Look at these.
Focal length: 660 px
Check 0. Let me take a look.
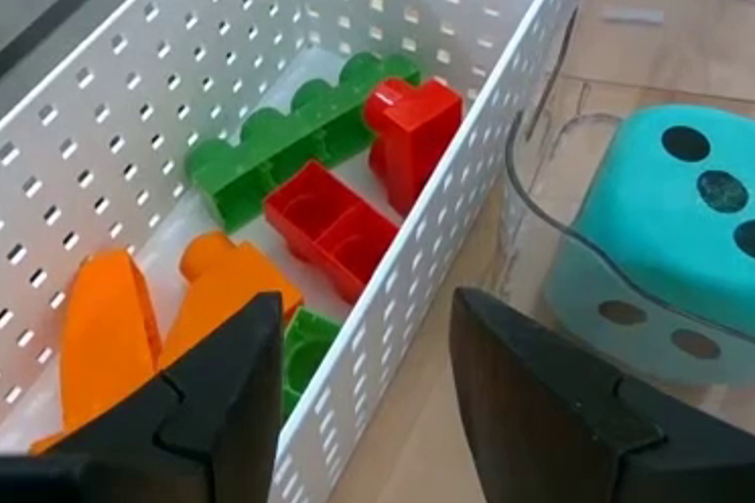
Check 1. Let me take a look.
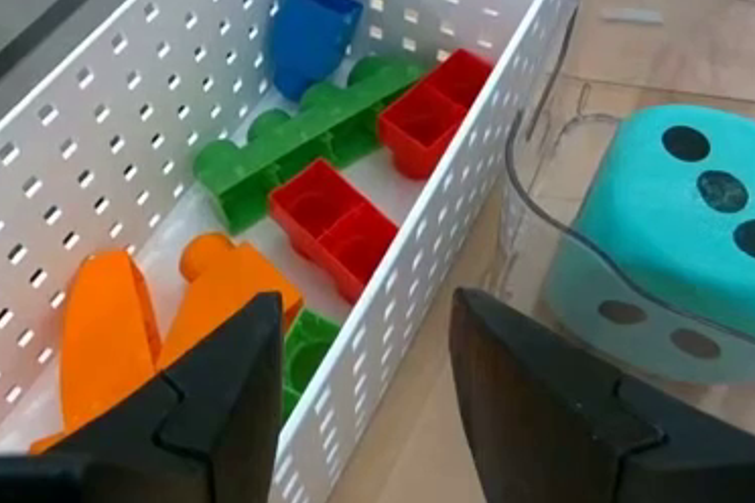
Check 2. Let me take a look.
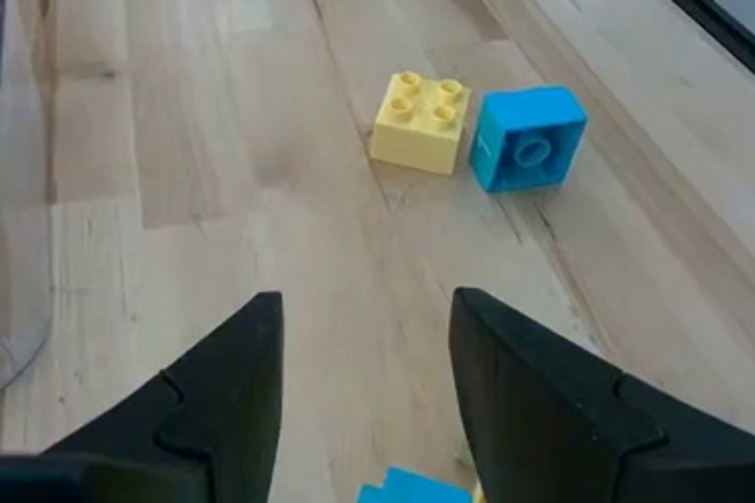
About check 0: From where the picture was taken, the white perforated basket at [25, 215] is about 24.6 centimeters away.
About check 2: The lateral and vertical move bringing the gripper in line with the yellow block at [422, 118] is 3.1 centimeters to the right and 0.1 centimeters up.
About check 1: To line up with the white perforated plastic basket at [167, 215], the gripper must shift left.
